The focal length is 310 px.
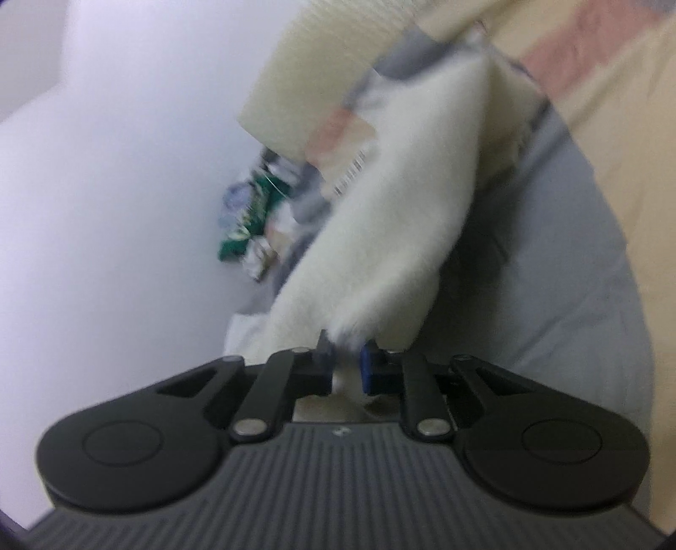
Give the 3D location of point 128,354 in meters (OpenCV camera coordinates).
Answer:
(-0.940, 0.395, 1.097)

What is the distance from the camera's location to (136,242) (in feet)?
4.22

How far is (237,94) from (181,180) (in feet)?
1.91

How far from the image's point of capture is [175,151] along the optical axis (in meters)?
1.54

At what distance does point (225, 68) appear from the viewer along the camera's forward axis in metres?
1.15

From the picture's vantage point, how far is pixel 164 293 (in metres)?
1.29

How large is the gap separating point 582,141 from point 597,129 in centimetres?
2.0

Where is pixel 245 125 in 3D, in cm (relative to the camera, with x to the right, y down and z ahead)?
(-45.5, -63.7, 130.0)

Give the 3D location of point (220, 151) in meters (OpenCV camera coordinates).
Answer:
(-0.659, -0.600, 1.510)

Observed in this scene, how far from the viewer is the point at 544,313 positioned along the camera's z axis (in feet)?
0.57

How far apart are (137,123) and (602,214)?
6.701ft

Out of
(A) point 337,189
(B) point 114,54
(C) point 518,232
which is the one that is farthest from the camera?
(B) point 114,54

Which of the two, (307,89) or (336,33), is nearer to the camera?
(336,33)

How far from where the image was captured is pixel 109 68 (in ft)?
3.82

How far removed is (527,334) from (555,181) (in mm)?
133

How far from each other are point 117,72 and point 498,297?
2.06 m

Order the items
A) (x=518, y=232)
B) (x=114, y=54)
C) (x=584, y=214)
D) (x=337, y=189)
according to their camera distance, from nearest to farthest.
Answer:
(x=584, y=214) → (x=518, y=232) → (x=337, y=189) → (x=114, y=54)

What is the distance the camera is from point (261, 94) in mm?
1166

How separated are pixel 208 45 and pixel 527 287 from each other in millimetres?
1526

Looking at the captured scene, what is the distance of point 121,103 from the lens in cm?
134.8

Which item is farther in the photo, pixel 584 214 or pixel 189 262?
pixel 189 262

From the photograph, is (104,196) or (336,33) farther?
(104,196)

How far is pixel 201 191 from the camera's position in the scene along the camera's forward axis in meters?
1.58
